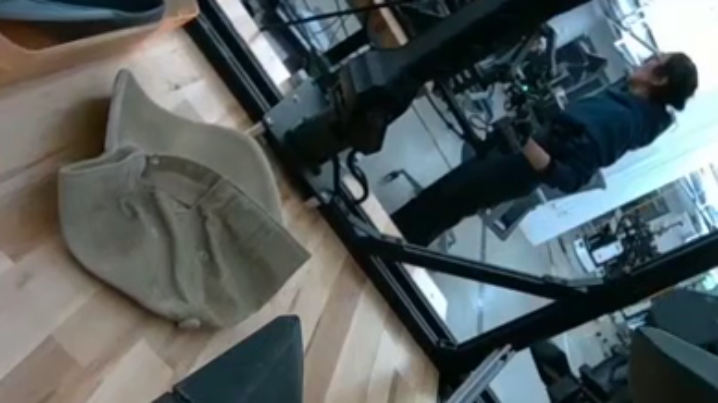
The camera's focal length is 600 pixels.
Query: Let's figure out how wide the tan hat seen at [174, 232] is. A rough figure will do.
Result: 0.17 meters
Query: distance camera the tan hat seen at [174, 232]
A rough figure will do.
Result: 0.47 meters
